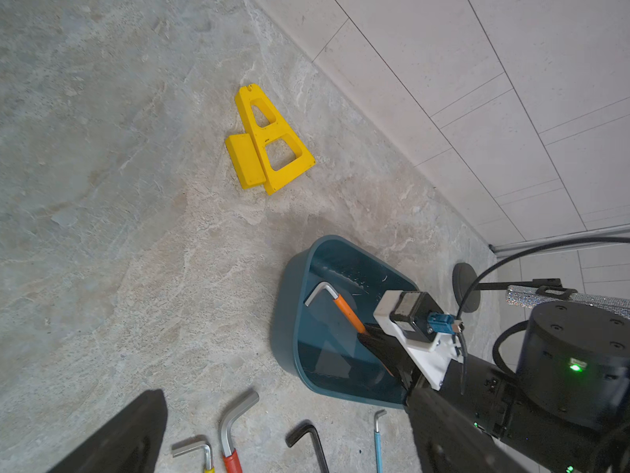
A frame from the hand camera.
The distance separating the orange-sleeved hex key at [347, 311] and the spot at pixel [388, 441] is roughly 0.215 m.
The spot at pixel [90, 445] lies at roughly 0.059 m from the camera.
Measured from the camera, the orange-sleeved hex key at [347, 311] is 0.341 m away.
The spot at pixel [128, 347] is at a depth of 0.210 m.
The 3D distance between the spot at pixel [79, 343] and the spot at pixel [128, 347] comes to 0.035 m.
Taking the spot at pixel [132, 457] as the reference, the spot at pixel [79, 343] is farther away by 0.122 m.
